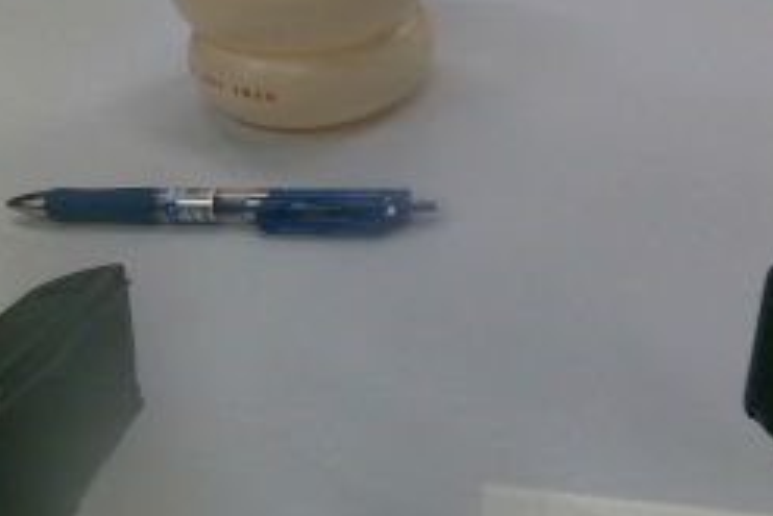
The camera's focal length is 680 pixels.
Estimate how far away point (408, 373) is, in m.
0.176
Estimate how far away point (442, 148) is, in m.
0.254
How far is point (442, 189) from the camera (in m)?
0.235
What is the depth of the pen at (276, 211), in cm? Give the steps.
Real size ≈ 14.7 cm
Edge pixels: (17, 211), (433, 211)
Size in pixels = 433 - 17 = 416 px
Depth = focal length * real size / size in pixels = 680 * 14.7 / 416 = 24.0 cm
